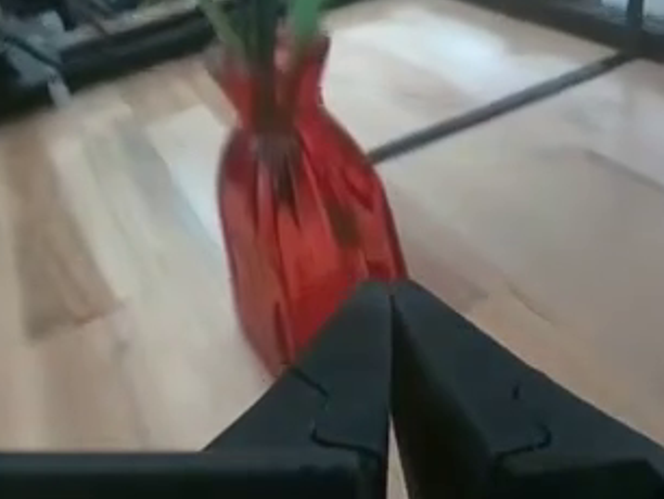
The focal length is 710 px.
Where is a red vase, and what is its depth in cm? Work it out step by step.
Pixel: (304, 205)
Edges: (222, 223), (378, 182)
Apparent size = √((378 − 222)² + (223 − 182)²) = 161 px
True size ≈ 5.3 cm
Depth = focal length × true size / apparent size = 710 × 5.3 / 161 = 23.4 cm
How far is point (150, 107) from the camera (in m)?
0.48
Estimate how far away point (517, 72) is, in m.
0.43
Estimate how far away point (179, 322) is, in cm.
27.8
